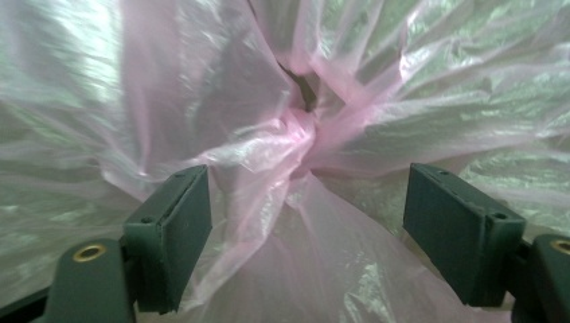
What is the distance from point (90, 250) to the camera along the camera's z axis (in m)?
0.062

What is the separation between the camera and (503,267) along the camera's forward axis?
0.215 feet

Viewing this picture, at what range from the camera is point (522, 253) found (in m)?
0.064

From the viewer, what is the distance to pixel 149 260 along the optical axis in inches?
2.50

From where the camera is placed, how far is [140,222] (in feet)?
0.206

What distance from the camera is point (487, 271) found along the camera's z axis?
2.59 inches

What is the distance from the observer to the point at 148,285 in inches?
2.55

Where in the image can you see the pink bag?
[282, 141]
